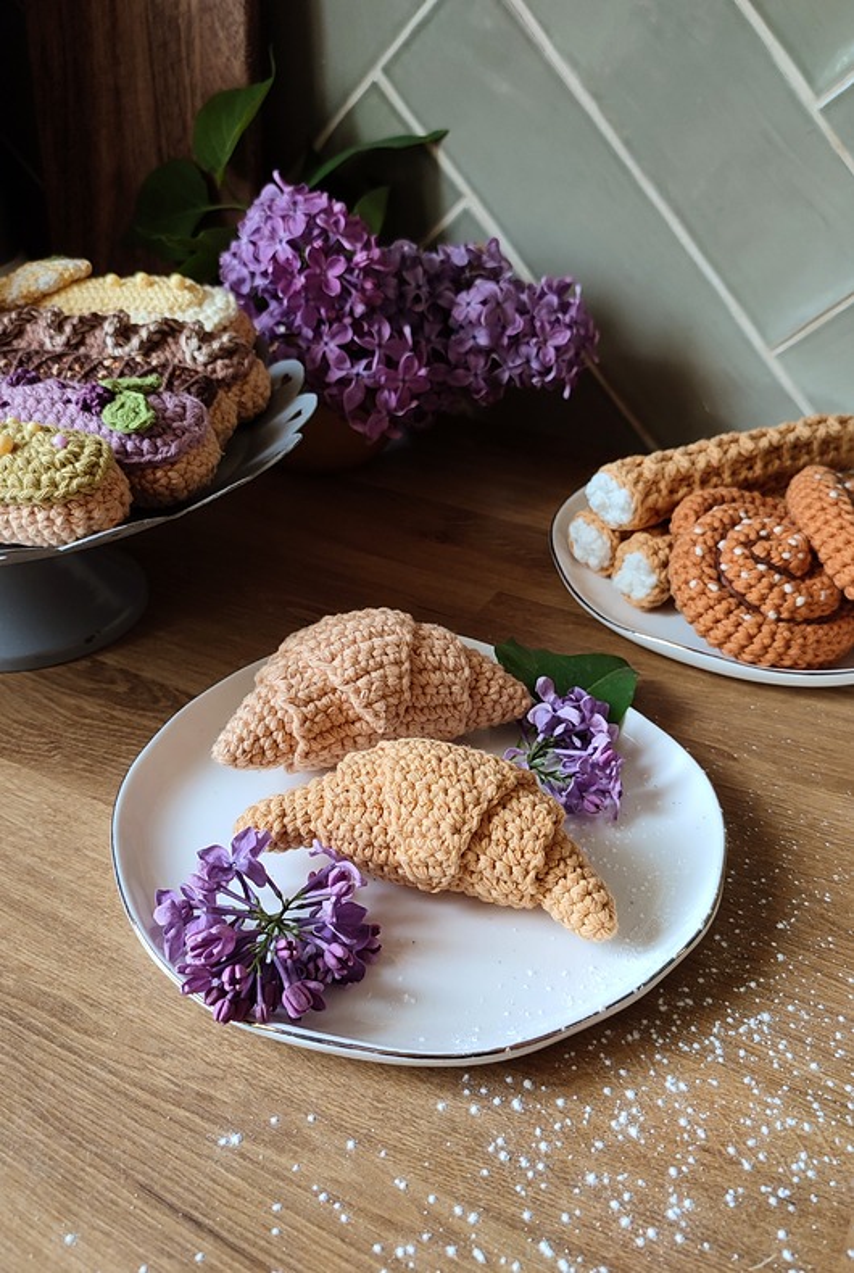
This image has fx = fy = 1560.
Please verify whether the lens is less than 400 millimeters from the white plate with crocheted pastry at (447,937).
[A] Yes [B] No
B

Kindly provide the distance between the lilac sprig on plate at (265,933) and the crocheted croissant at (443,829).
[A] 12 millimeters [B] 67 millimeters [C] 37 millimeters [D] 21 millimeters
B

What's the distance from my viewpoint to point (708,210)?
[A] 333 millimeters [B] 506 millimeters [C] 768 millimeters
C

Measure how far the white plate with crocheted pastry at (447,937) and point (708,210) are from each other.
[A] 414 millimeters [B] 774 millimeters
A

